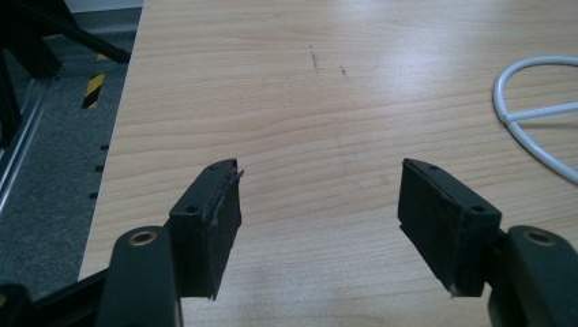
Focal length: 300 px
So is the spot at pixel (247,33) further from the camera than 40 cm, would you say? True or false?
False.

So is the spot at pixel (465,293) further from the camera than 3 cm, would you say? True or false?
True.

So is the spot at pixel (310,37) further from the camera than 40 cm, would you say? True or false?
False.

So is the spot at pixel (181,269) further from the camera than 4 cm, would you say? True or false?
True.

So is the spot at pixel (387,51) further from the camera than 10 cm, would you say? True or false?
True.

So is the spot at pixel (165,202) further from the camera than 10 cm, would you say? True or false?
True.

